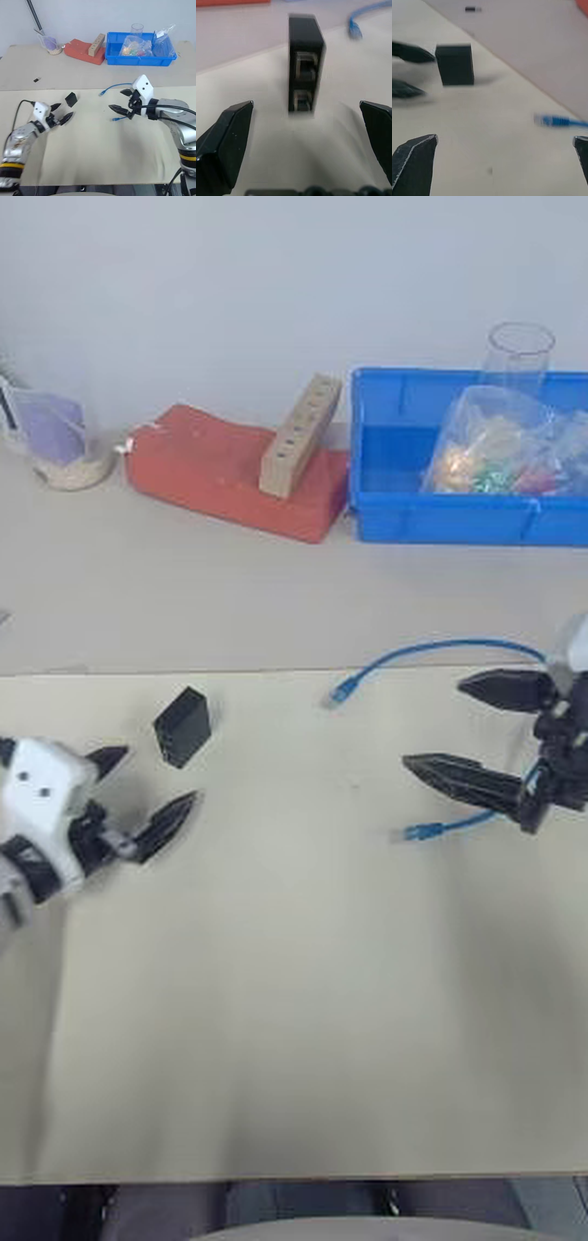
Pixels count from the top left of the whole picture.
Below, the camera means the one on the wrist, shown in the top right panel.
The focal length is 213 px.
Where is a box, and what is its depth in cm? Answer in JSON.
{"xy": [455, 63], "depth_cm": 26.3}
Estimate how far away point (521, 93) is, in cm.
28.4
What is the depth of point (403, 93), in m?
0.26
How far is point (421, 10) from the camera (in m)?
0.45
